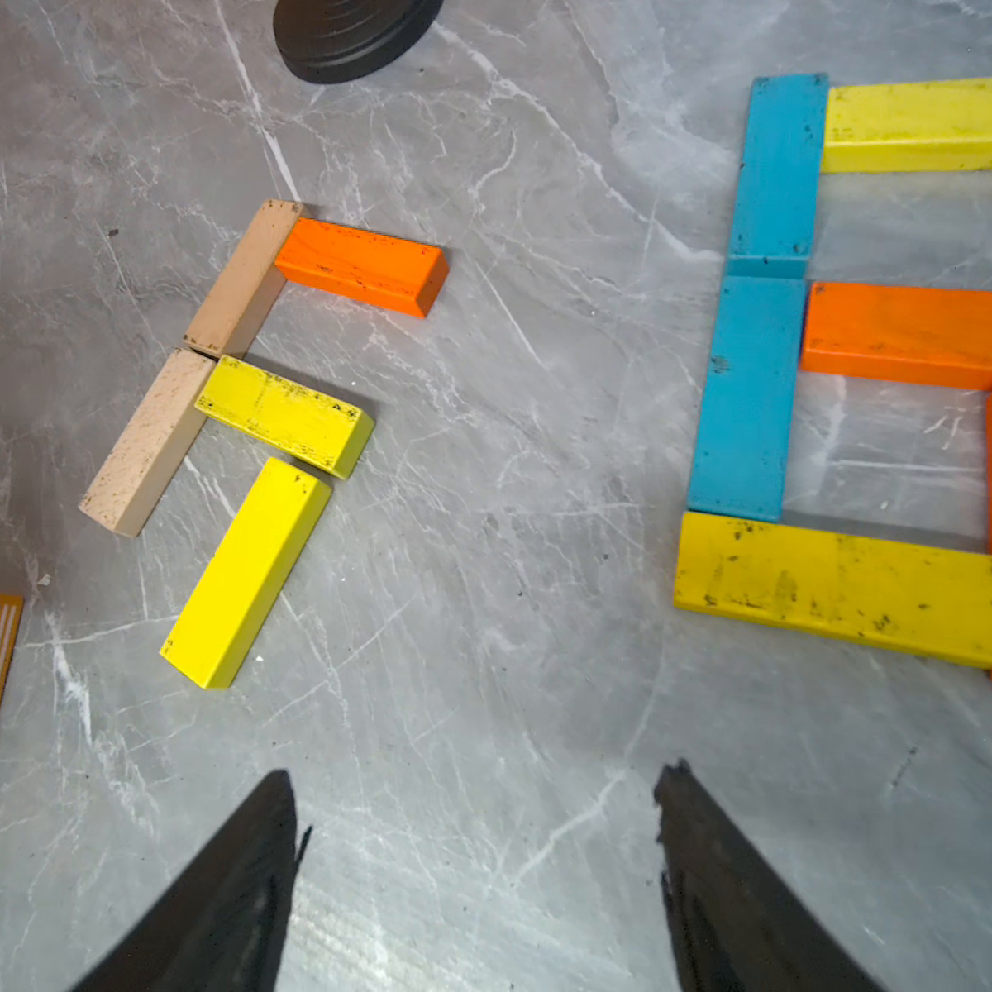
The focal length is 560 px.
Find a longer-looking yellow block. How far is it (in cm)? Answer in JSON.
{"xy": [217, 625], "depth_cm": 23.1}
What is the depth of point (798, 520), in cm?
19.5
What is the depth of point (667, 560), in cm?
20.4
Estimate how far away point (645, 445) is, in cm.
22.0
